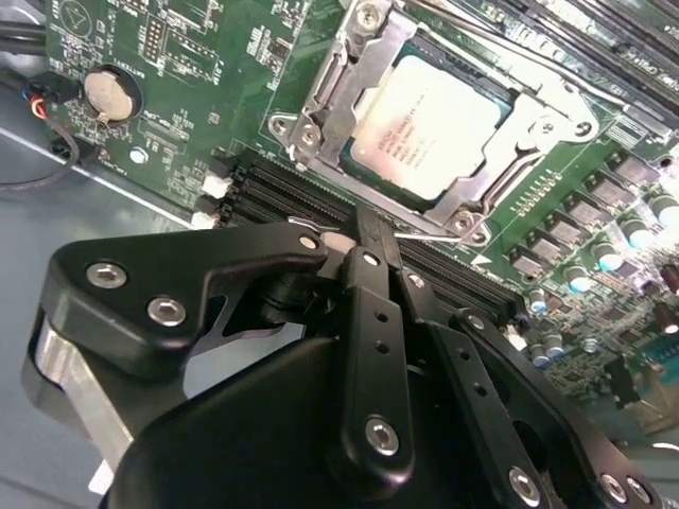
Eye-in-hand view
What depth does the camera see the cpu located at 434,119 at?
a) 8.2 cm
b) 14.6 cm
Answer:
b) 14.6 cm
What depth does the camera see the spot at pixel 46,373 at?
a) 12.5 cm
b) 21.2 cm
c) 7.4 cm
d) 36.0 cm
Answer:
c) 7.4 cm
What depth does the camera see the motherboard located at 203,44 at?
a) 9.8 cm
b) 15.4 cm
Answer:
b) 15.4 cm
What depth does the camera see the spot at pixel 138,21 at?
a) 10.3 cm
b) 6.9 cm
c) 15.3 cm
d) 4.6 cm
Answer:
c) 15.3 cm
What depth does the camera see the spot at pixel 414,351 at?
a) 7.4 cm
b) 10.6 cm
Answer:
b) 10.6 cm
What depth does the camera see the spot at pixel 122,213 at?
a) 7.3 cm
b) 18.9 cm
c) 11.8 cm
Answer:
b) 18.9 cm
